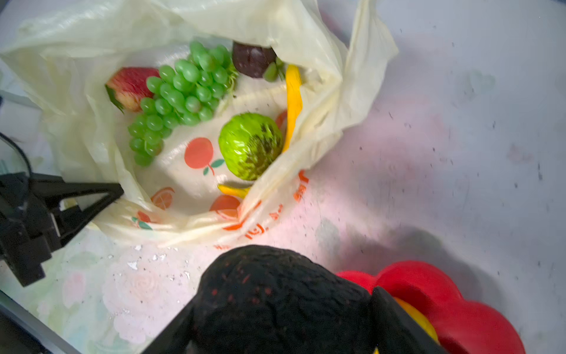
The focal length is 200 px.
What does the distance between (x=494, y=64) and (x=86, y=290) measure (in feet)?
2.07

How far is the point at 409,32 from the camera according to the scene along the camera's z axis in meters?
0.29

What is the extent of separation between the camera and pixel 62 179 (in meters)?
0.20

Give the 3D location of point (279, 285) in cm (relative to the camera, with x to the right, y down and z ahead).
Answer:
(-0.3, 3.3, 7.0)

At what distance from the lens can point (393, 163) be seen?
0.27 meters

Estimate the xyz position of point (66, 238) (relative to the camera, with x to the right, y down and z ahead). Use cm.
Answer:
(-22.4, 5.0, 20.1)

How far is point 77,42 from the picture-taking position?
0.585 ft

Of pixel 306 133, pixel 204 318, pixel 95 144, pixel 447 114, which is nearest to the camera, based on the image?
pixel 204 318

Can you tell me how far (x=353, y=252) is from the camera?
0.26m

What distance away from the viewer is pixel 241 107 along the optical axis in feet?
0.94

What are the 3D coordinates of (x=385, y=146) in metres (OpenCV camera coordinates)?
(0.132, -0.048, 0.271)

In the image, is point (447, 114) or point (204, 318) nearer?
point (204, 318)

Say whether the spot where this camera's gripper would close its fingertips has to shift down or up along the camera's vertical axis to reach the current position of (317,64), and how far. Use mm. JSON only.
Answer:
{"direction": "up", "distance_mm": 146}

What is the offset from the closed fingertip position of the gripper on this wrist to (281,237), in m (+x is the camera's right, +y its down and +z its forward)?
(-0.007, 0.015, 0.169)

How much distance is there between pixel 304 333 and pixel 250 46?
27.1cm

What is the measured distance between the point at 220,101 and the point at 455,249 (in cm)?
36.4

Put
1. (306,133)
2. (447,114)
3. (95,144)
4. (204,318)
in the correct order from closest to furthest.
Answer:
1. (204,318)
2. (306,133)
3. (95,144)
4. (447,114)

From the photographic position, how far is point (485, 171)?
0.854 feet

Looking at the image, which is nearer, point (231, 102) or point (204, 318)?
point (204, 318)

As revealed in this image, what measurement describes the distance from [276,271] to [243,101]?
264 millimetres

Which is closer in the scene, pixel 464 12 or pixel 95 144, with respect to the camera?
pixel 95 144

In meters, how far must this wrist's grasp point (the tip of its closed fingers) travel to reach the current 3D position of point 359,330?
0.04

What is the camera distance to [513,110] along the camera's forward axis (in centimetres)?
26.8

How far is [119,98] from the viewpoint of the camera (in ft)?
0.82

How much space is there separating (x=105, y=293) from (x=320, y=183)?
32.2 centimetres

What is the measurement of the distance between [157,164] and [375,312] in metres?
0.31

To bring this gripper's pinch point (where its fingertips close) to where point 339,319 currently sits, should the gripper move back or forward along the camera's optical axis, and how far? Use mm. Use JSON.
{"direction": "back", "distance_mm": 26}
